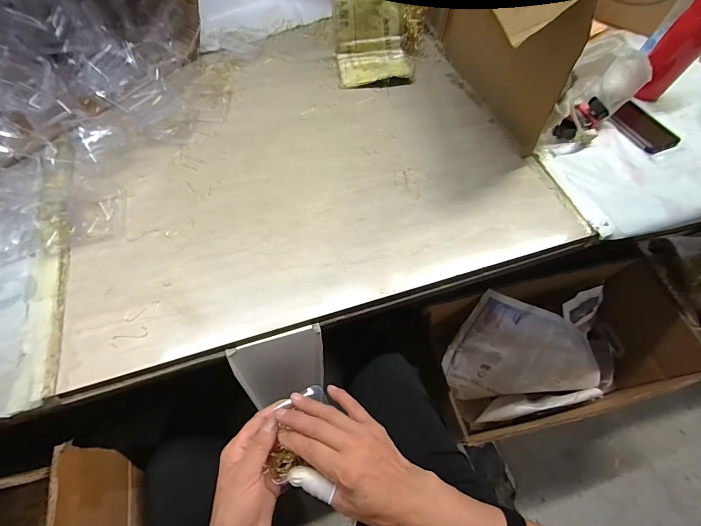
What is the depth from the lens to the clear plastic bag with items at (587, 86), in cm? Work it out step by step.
Opposite edges: (635, 47), (537, 150)
Actual size parallel to the image plane ~ 23.8 cm
Size in pixels = sqrt((635 - 537)**2 + (150 - 47)**2) = 142 px
Focal length ~ 340 px
Distance from the camera = focal length * actual size / size in pixels = 340 * 23.8 / 142 = 57.0 cm
